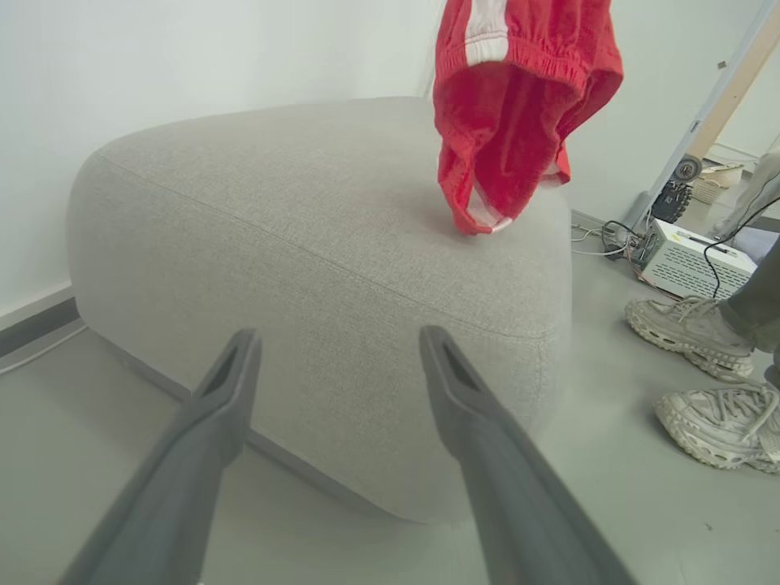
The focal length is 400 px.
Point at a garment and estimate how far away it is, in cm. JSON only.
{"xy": [529, 59], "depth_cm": 24.6}
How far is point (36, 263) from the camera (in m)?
0.569
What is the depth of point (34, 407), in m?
0.514
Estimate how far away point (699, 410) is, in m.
0.693
